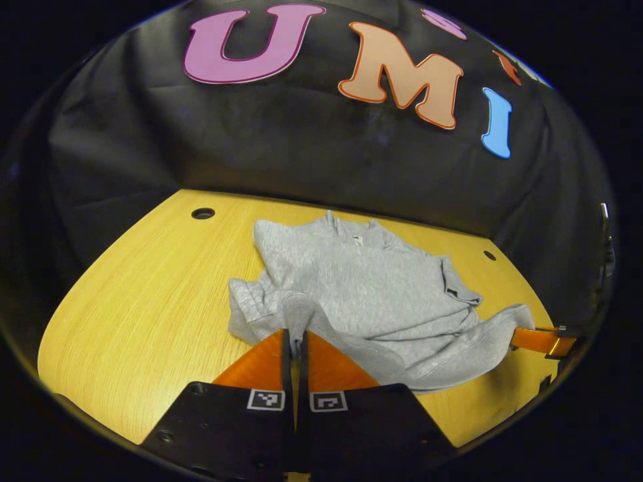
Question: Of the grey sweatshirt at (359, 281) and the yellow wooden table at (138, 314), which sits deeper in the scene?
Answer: grey sweatshirt

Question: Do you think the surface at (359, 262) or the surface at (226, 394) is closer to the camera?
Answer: surface at (226, 394)

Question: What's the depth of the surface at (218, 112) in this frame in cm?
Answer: 35

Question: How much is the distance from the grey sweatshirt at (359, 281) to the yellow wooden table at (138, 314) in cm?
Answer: 31

